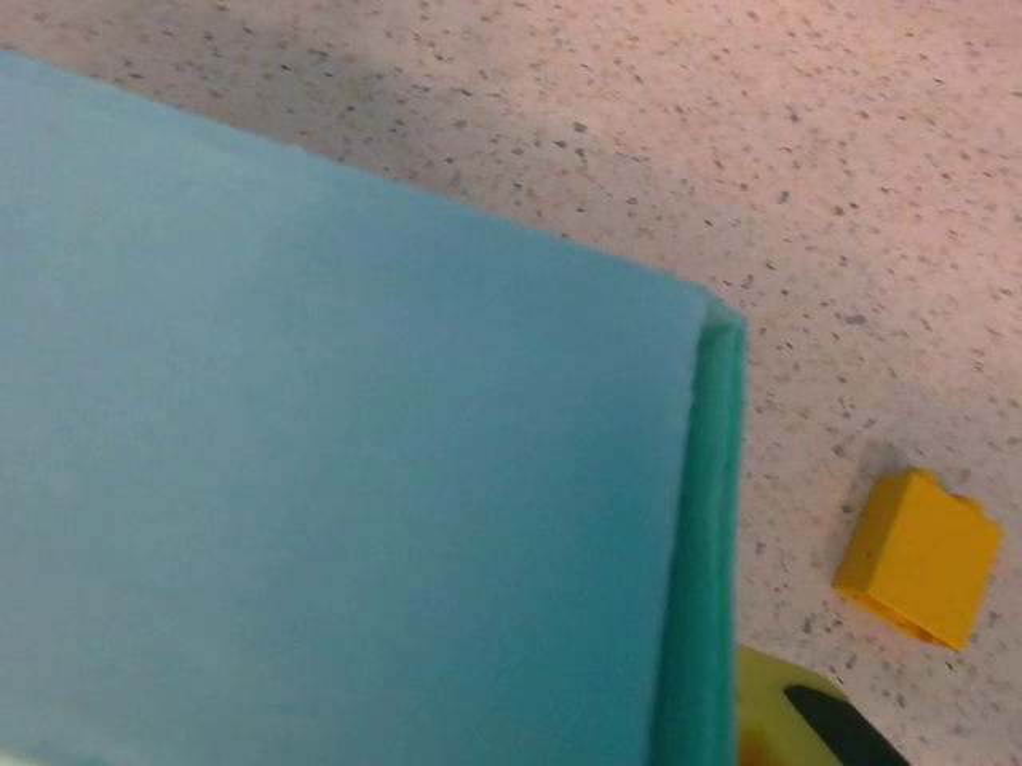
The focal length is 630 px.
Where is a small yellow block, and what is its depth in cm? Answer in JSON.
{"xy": [919, 559], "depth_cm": 17.1}
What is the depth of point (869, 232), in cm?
21.0
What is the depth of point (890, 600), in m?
0.168
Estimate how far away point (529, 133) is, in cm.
19.7
